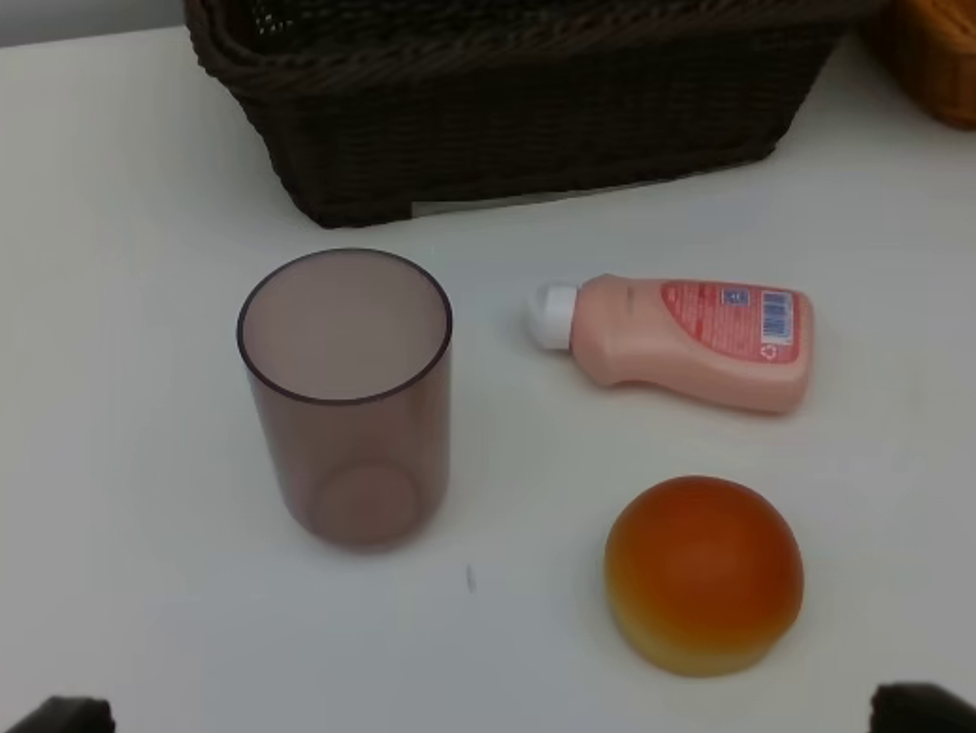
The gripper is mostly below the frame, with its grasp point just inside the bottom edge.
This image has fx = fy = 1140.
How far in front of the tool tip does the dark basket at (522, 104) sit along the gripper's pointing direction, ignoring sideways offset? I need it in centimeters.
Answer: approximately 39.9 cm
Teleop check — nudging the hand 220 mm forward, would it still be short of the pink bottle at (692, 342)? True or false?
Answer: true
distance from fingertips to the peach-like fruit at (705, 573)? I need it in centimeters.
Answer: approximately 26.3 cm
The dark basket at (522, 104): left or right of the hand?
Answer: right
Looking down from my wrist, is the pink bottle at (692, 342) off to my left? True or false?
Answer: false
